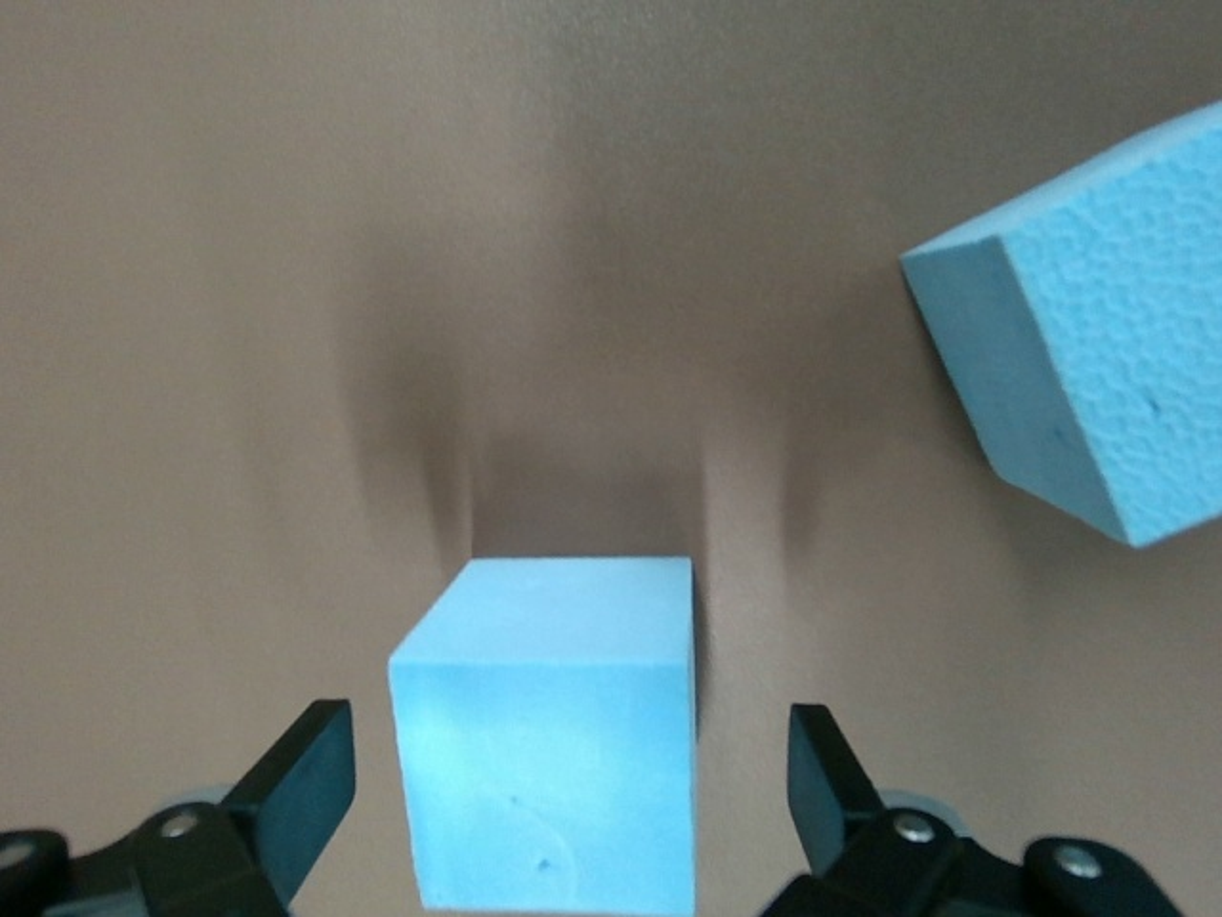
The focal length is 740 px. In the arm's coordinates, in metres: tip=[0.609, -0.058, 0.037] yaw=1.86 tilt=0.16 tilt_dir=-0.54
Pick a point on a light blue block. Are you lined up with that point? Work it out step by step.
Light blue block: at (545, 679)
Where the gripper would land: (570, 746)
Error right in the image: about -0.001 m
Error up in the image: about 0.023 m
Image right, in the arm's axes = (cos(yaw), sin(yaw)) = (cos(1.86), sin(1.86)) = (-0.285, 0.958)
Image up, in the arm's axes = (-sin(yaw), cos(yaw)) = (-0.958, -0.285)
Move = error right * image right + error up * image up = -0.001 * (-0.285, 0.958) + 0.023 * (-0.958, -0.285) = (-0.022, -0.008) m
Target = tip + move = (0.609, -0.058) + (-0.022, -0.008) = (0.587, -0.066) m
Length of the move = sqrt((-0.022)^2 + (-0.008)^2) = 0.023 m
Lined up (within 0.02 m)? 0.023 >= 0.02, so no
